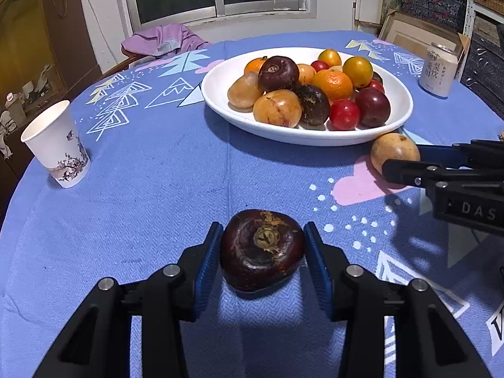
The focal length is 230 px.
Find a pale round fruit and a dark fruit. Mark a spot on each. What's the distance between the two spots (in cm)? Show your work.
Pale round fruit: pixel (390, 145), depth ~ 16.0 cm
Dark fruit: pixel (262, 244), depth ~ 10.6 cm
Difference in the image plane ~ 11.8 cm
Depth difference = 16.0 - 10.6 = 5.4 cm
Distance = sqrt(difference in the image plane**2 + depth difference**2) = sqrt(11.8**2 + 5.4**2) = 13.0 cm
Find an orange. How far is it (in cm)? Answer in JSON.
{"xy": [335, 84], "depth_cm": 21.9}
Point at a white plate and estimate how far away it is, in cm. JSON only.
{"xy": [215, 84], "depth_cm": 26.2}
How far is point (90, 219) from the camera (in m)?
0.162
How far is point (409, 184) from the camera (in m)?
0.133
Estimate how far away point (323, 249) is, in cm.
9.0
